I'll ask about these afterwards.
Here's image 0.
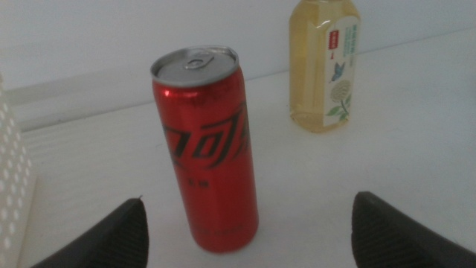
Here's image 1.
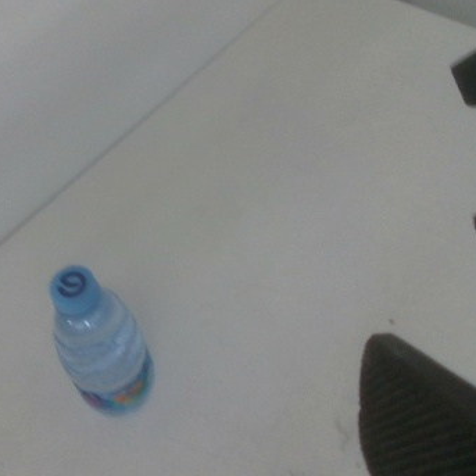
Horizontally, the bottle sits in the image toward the left.
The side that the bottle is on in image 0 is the right.
